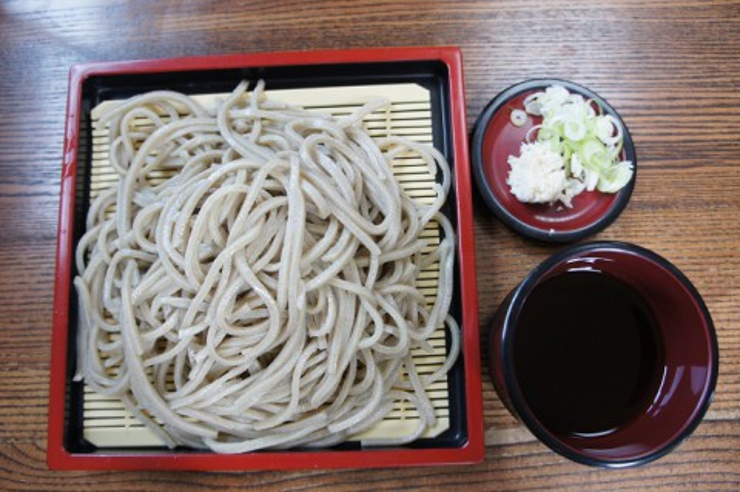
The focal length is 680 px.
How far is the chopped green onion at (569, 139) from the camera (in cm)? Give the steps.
Edges: (533, 93), (624, 187)
Real size ≈ 7.5 cm
Apparent size = √((624 − 533)² + (187 − 93)²) = 131 px
Depth = focal length × real size / apparent size = 680 × 7.5 / 131 = 38.9 cm
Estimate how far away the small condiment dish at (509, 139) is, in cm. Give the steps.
Edges: (471, 160), (636, 160)
Real size ≈ 9.5 cm
Apparent size = 636 − 471 = 165 px
Depth = focal length × real size / apparent size = 680 × 9.5 / 165 = 39.2 cm
